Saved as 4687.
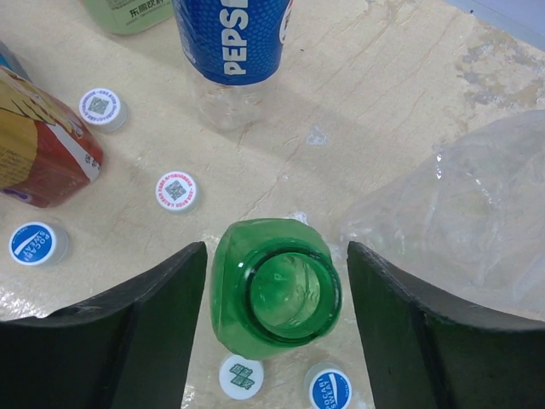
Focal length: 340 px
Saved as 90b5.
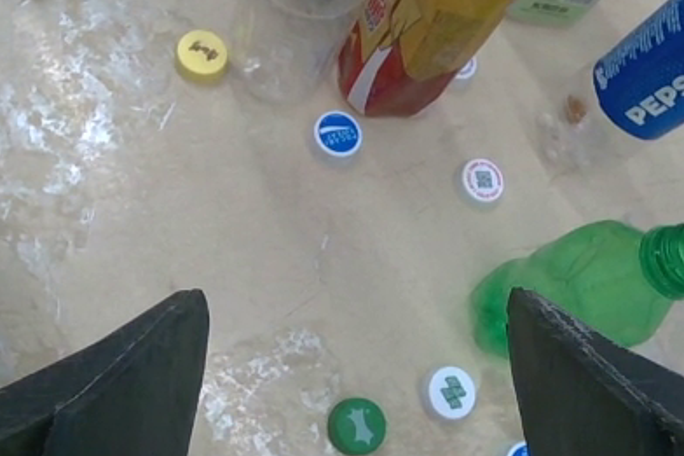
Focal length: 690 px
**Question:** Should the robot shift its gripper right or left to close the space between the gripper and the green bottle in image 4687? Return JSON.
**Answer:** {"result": "left"}

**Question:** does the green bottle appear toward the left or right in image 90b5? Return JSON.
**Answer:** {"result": "right"}

